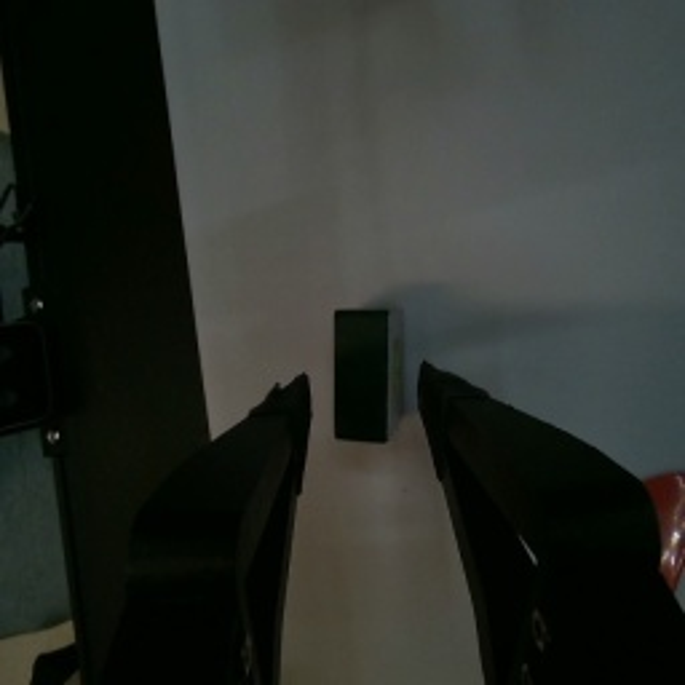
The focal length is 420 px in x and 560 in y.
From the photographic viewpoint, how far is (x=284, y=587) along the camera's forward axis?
0.11m

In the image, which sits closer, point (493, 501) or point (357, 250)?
point (493, 501)

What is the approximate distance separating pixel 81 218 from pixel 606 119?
239 millimetres

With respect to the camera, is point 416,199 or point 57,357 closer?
point 416,199

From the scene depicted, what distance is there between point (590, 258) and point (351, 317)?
90 millimetres

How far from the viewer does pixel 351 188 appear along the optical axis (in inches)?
6.92

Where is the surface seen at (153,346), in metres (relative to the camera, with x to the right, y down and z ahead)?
(-0.094, 0.001, 0.205)

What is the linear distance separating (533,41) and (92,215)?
0.690 feet

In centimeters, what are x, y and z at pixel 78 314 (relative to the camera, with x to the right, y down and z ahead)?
(-13.9, -1.1, 21.6)

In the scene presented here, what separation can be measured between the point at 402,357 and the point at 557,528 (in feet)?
0.34

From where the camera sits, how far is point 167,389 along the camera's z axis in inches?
8.05

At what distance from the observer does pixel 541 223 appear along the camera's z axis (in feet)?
0.52

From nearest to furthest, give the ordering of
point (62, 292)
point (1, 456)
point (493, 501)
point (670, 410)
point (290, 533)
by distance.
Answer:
point (493, 501) < point (290, 533) < point (670, 410) < point (62, 292) < point (1, 456)

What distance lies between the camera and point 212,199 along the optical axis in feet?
0.63

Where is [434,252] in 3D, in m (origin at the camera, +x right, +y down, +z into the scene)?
(0.036, -0.027, 0.168)

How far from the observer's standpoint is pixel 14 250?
22.5 cm

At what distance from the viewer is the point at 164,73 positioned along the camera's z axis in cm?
19.7

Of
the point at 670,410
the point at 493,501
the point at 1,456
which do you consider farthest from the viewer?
the point at 1,456

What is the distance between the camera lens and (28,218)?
0.22 m

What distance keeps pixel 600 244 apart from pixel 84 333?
0.24 meters

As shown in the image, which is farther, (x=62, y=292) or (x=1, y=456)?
(x=1, y=456)

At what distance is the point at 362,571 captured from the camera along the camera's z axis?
0.601 feet

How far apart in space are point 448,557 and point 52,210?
23.4 cm
